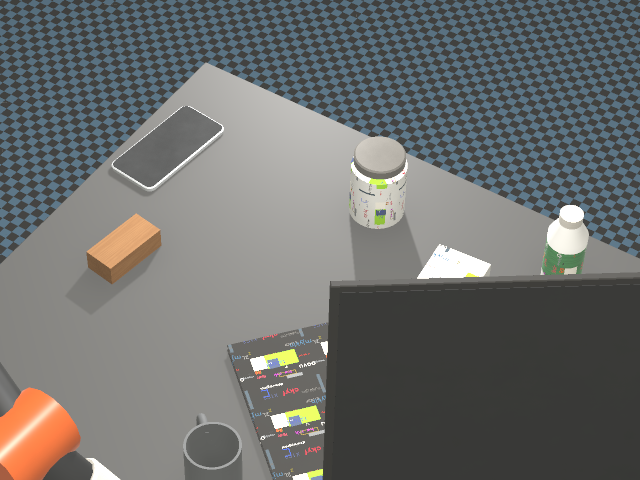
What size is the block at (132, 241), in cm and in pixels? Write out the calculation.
Physical size: about 9.7 cm
Opposite edges: (94, 271), (153, 225)
Size in the image = sqrt((153 - 94)^2 + (271 - 225)^2) = 75 px
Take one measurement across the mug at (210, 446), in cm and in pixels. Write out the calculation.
Physical size: about 6.6 cm
Opposite edges: (183, 446), (241, 446)
Size in the image = 241 - 183 = 58 px
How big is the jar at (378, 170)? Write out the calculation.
Physical size: about 12.1 cm
Opposite edges: (375, 228), (381, 137)
Size in the image = sqrt((381 - 375)^2 + (228 - 137)^2) = 91 px
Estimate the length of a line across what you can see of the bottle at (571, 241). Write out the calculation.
Physical size: about 4.8 cm
Opposite edges: (547, 238), (586, 244)
Size in the image = sqrt((586 - 547)^2 + (244 - 238)^2) = 39 px
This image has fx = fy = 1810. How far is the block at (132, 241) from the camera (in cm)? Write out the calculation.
Depth = focal length * physical size / size in the image = 1810 * 9.7 / 75 = 234.1 cm
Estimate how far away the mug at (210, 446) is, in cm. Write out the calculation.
Depth = focal length * physical size / size in the image = 1810 * 6.6 / 58 = 206.0 cm
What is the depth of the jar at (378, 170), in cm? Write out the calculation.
Depth = focal length * physical size / size in the image = 1810 * 12.1 / 91 = 240.7 cm
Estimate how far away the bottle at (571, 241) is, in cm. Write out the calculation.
Depth = focal length * physical size / size in the image = 1810 * 4.8 / 39 = 222.8 cm
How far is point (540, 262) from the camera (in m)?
2.354
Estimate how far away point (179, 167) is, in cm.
244.9
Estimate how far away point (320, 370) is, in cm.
221.4
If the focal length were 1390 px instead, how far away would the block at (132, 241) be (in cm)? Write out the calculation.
Depth = focal length * physical size / size in the image = 1390 * 9.7 / 75 = 179.8 cm
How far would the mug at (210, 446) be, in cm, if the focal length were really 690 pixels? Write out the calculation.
Depth = focal length * physical size / size in the image = 690 * 6.6 / 58 = 78.5 cm
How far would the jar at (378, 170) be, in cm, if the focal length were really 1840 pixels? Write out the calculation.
Depth = focal length * physical size / size in the image = 1840 * 12.1 / 91 = 244.7 cm
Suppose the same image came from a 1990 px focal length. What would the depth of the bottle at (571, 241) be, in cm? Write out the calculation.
Depth = focal length * physical size / size in the image = 1990 * 4.8 / 39 = 244.9 cm
